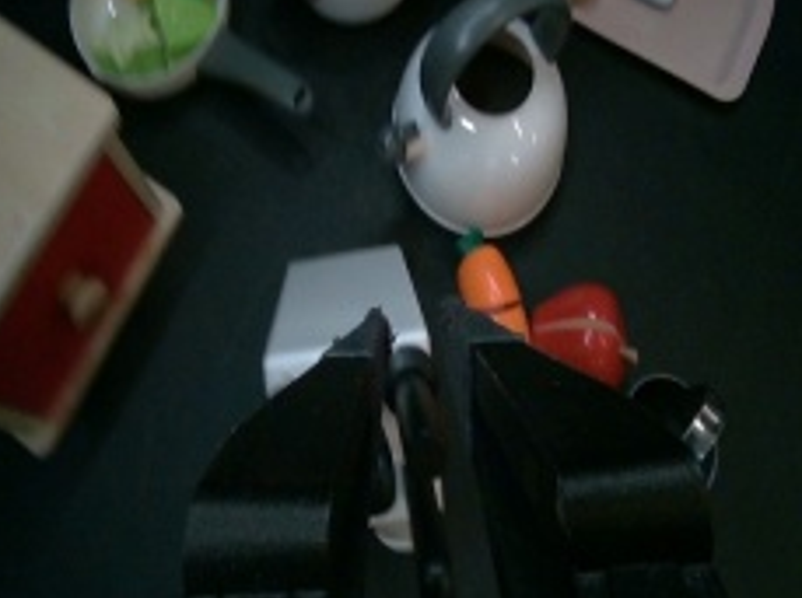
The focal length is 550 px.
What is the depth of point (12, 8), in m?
0.491
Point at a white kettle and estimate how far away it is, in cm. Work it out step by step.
Pixel: (478, 131)
Opposite edges: (398, 101), (566, 106)
Span in pixels = sqrt((566 - 398)^2 + (106 - 101)^2) = 168 px
Actual span: about 11.4 cm
Depth = focal length * actual span / span in pixels = 550 * 11.4 / 168 = 37.3 cm
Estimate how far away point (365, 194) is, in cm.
41.3
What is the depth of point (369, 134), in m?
0.429
